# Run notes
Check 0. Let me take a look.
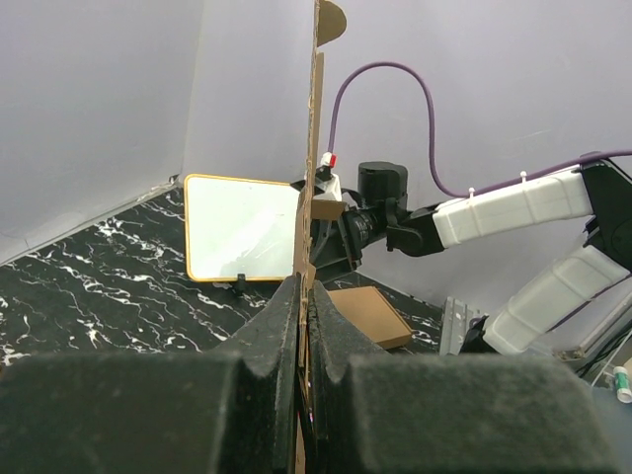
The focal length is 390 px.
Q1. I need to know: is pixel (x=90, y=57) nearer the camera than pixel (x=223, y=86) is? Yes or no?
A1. yes

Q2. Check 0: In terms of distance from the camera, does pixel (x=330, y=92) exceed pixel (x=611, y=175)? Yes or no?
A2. yes

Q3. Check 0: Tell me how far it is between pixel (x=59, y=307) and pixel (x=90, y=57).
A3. Best guess: 418mm.

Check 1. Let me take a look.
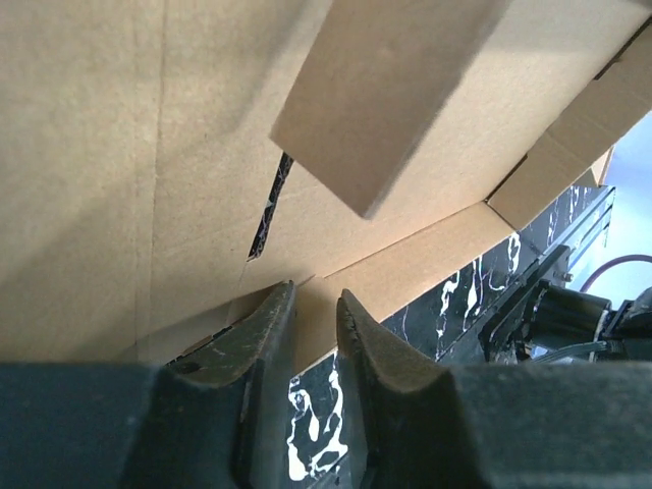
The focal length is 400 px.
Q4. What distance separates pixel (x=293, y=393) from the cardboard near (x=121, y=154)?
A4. Looks like 144mm.

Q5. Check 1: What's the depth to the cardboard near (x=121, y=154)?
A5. I'd say 65mm.

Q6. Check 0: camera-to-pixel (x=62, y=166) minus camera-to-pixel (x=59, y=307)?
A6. 107mm farther.

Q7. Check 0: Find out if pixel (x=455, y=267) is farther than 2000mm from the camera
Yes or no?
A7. no

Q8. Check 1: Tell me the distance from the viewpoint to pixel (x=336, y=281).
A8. I'd estimate 169mm.

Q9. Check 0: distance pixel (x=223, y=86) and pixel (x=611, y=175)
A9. Best guess: 766mm.

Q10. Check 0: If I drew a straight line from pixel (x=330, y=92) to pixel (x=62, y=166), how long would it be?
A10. Just about 527mm.

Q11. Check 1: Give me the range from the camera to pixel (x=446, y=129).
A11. It's about 142mm away.

